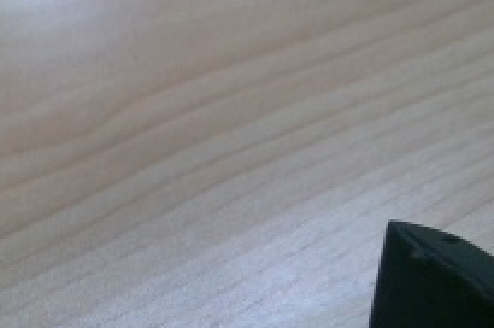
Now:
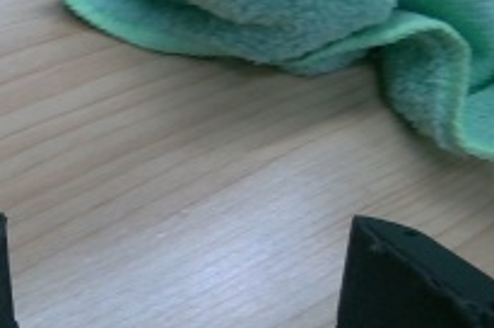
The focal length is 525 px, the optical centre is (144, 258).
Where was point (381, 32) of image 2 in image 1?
moved
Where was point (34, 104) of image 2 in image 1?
[223, 134]
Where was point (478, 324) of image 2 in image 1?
on the gripper
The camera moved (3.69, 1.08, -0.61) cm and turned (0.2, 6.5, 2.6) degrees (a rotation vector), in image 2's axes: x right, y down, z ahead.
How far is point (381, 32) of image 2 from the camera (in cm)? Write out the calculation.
Same point in image 1: it moved, so can't triangulate
Estimated depth ≈ 15.3 cm
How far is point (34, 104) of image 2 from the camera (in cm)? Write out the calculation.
Same point in image 1: (223, 134)
Lens distortion: small
With the camera's turn undone = (223, 134) rotated by (-0.2, -6.5, -2.6) degrees = (157, 135)
Shift in x = 157 − 34 = 123 px
Pixels from centre = 157 − 144 = 13 px
Depth = (focal length × move right − pixels from centre × move ahead) / shift = (525 × 3.69 − 13 × (-0.61)) / 123 = (1937.25 − (-7.93)) / 123 = 1945.18 / 123 = 15.8 cm
